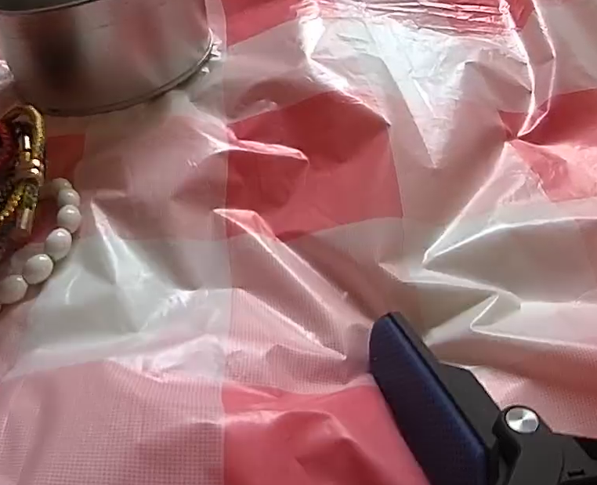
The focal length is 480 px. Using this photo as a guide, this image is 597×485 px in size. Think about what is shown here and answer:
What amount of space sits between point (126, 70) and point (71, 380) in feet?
0.407

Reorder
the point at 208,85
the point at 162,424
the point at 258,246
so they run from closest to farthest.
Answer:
the point at 162,424 → the point at 258,246 → the point at 208,85

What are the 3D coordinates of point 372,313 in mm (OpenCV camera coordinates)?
(20, 19, 128)

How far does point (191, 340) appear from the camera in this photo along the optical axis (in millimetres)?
117

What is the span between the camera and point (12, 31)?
148mm

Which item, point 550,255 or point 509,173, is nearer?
point 550,255

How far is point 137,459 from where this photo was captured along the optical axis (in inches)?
3.28

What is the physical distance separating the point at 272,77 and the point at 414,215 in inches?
3.18

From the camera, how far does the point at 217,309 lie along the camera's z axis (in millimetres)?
127

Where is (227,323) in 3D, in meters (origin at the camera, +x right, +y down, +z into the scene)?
(-0.018, 0.021, 0.124)

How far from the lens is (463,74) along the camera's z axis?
0.189 m

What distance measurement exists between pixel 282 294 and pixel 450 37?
0.151m

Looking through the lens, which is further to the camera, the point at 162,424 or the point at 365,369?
the point at 365,369

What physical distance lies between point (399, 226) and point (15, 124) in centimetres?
13.2

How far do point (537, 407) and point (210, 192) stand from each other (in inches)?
4.63

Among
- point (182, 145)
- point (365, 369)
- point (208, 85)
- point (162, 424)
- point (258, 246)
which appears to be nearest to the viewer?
point (162, 424)

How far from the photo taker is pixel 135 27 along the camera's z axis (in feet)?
0.524

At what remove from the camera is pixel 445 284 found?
0.128 meters

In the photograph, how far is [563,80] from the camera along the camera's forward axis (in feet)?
0.594

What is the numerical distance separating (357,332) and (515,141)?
3.99 inches

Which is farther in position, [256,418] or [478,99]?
[478,99]

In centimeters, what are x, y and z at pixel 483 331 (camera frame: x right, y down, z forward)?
(4.9, 2.3, 11.9)

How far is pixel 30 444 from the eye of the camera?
82 mm
